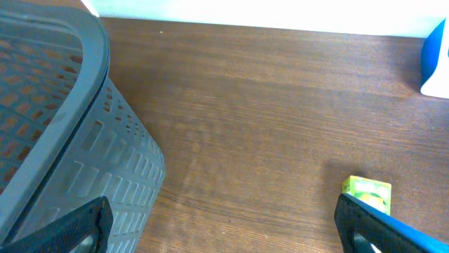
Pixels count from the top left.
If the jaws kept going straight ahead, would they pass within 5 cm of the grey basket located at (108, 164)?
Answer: No.
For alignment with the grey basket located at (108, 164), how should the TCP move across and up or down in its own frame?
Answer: Left: 11.1 cm; down: 5.6 cm.
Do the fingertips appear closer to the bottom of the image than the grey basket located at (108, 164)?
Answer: Yes.
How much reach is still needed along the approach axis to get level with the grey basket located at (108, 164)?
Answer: 10.9 cm.
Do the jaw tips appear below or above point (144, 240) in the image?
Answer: Above.
